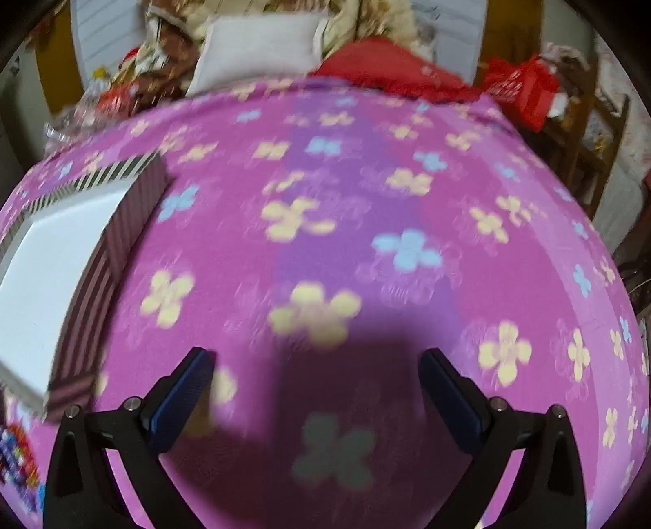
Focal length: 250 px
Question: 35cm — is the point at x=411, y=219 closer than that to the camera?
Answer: yep

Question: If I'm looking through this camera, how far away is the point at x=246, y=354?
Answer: 11.0cm

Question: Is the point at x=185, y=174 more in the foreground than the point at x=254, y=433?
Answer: nope

